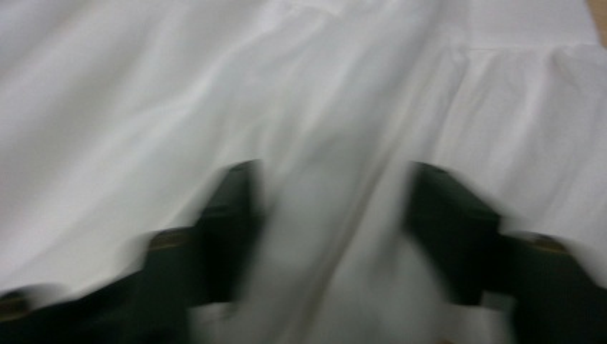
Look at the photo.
how far away is pixel (287, 185) from the camera in this shot
Answer in inches. Tell me briefly. Pixel (287, 185) lies at roughly 5.2 inches from the camera.
Is the camera more than 3 inches away from pixel (56, 202)? Yep
Under 10 inches from the camera, pixel (269, 222)? Yep
